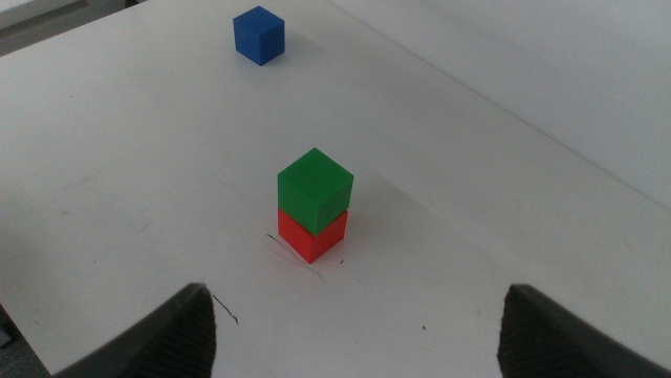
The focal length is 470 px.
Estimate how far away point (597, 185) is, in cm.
58.9
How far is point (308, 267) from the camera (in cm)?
48.2
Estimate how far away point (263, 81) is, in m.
0.66
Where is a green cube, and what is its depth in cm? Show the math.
Pixel: (316, 182)
Edges: (290, 165), (339, 214)
Apparent size = √((339 − 290)² + (214 − 165)²) = 69 px
Actual size ≈ 6.6 cm
Distance from the camera = focal length × actual size ÷ apparent size = 470 × 6.6 ÷ 69 = 45.0 cm
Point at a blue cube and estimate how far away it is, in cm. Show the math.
Pixel: (257, 24)
Edges: (235, 37), (284, 33)
Apparent size = √((284 − 235)² + (37 − 33)²) = 49 px
Actual size ≈ 6.9 cm
Distance from the camera = focal length × actual size ÷ apparent size = 470 × 6.9 ÷ 49 = 66.2 cm
